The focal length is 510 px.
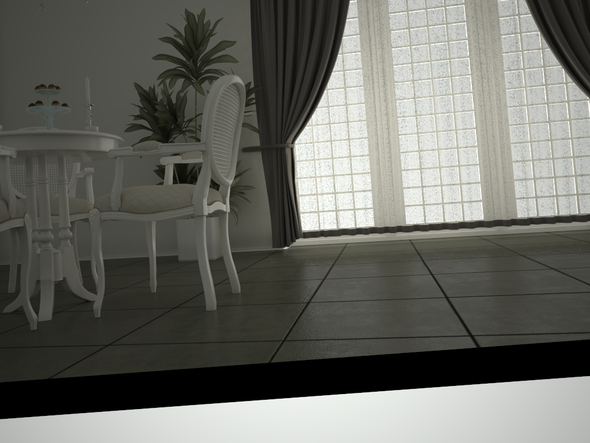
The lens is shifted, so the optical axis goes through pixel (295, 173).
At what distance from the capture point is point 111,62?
5094mm

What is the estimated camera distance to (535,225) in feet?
15.2

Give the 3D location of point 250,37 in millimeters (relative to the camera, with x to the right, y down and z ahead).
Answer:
(-427, -1301, 4866)

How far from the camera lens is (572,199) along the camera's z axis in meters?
4.33

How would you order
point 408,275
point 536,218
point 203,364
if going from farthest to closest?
point 536,218 > point 408,275 > point 203,364

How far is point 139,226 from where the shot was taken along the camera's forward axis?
4.98 metres

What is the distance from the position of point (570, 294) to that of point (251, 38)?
345 centimetres

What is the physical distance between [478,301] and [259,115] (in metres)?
3.01

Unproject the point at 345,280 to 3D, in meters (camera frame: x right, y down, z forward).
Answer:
(0.28, 0.58, 2.75)

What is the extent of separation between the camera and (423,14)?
14.9ft

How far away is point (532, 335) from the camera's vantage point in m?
1.52

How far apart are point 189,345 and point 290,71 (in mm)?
3211

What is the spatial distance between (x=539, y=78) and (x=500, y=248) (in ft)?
5.38

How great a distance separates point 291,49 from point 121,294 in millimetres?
2635

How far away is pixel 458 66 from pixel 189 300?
3.17 meters

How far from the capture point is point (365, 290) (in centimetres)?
242

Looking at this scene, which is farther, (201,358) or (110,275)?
(110,275)

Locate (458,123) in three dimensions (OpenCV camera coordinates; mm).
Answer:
(1446, -437, 4487)

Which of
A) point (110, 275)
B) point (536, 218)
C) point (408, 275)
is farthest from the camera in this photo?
point (536, 218)

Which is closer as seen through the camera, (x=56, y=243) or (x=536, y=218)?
(x=536, y=218)

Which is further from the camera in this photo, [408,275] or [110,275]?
[110,275]

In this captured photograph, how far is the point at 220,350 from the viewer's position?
159 centimetres

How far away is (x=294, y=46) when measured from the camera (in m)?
4.66
